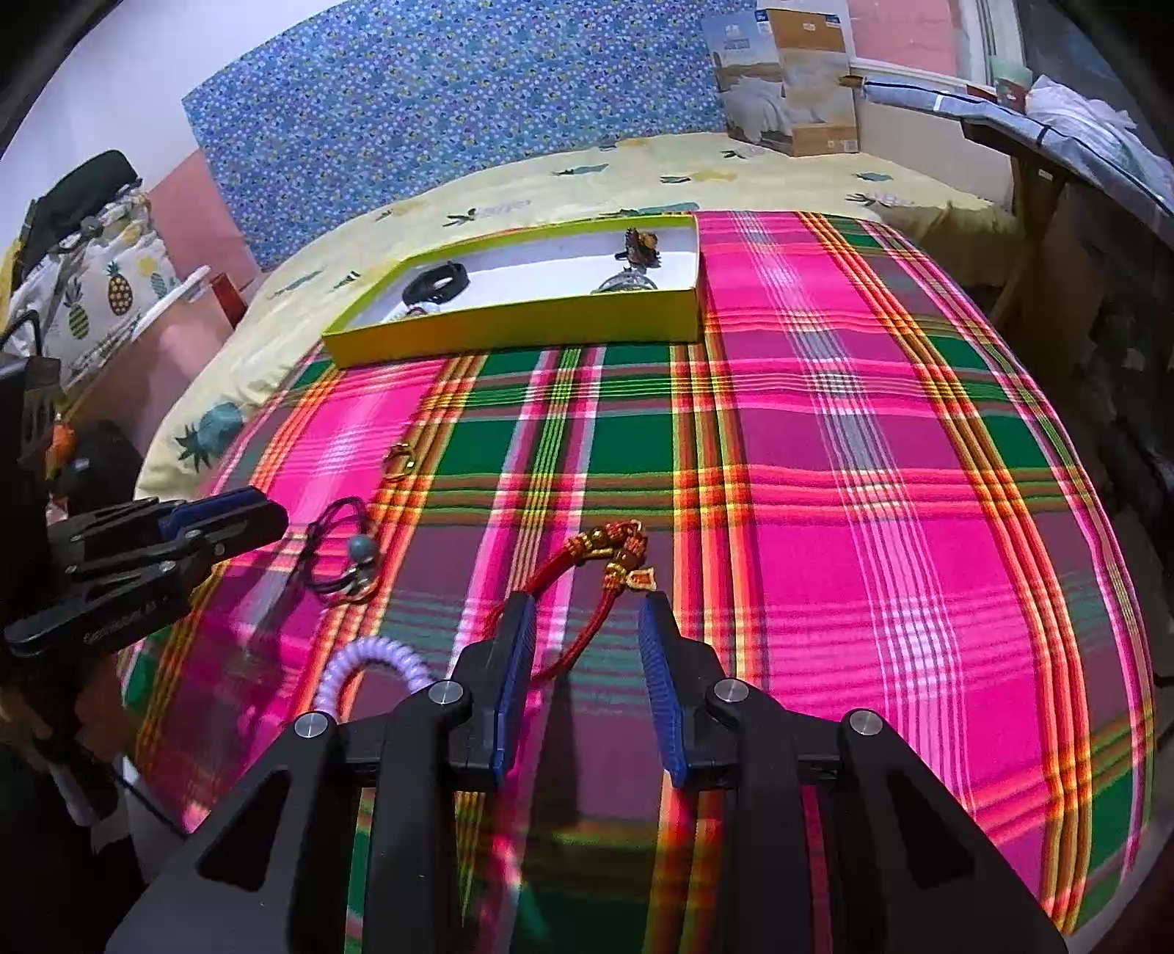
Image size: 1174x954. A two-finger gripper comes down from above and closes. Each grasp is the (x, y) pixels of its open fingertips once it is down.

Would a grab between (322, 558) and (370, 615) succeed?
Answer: No

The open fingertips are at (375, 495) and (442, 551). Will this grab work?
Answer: No

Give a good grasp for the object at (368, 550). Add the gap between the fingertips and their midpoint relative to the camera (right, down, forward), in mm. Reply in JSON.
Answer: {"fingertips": [[329, 599], [401, 528]], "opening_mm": 46, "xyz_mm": [-95, 31, 179]}

